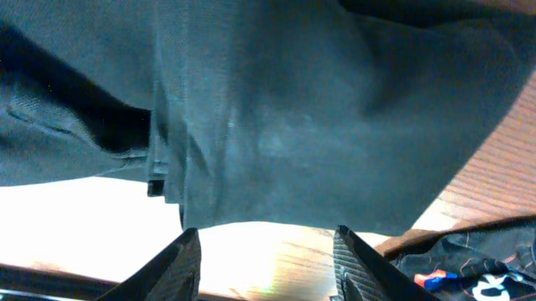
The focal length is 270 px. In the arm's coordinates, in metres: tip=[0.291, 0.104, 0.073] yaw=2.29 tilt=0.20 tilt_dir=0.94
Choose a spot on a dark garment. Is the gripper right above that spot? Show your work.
Dark garment: pixel (302, 112)
Going straight down, the gripper lands at: (260, 130)
Offset right in the picture: about 0.024 m
Offset up in the picture: about 0.011 m
Picture right, in the arm's axes = (cos(yaw), sin(yaw)) = (cos(2.29), sin(2.29)) = (-0.659, 0.752)
Picture up, in the arm's axes = (-sin(yaw), cos(yaw)) = (-0.752, -0.659)
Move = offset right * picture right + offset up * picture up = 0.024 * (-0.659, 0.752) + 0.011 * (-0.752, -0.659) = (-0.024, 0.011) m
New position = tip + move = (0.291, 0.104) + (-0.024, 0.011) = (0.267, 0.115) m
Length of the move = sqrt((-0.024)^2 + 0.011^2) = 0.026 m
Lined up (within 0.02 m)? 0.026 >= 0.02, so no
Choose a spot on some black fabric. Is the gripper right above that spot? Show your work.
Black fabric: pixel (487, 255)
Going straight down, the gripper lands at: (260, 130)
Offset right in the picture: about 0.197 m
Offset up in the picture: about -0.127 m
Picture right, in the arm's axes = (cos(yaw), sin(yaw)) = (cos(2.29), sin(2.29)) = (-0.659, 0.752)
Picture up, in the arm's axes = (-sin(yaw), cos(yaw)) = (-0.752, -0.659)
Move = offset right * picture right + offset up * picture up = 0.197 * (-0.659, 0.752) + (-0.127) * (-0.752, -0.659) = (-0.034, 0.232) m
New position = tip + move = (0.291, 0.104) + (-0.034, 0.232) = (0.257, 0.336) m
Length of the move = sqrt((-0.034)^2 + 0.232^2) = 0.234 m
Lined up (within 0.02 m)? 0.234 >= 0.02, so no
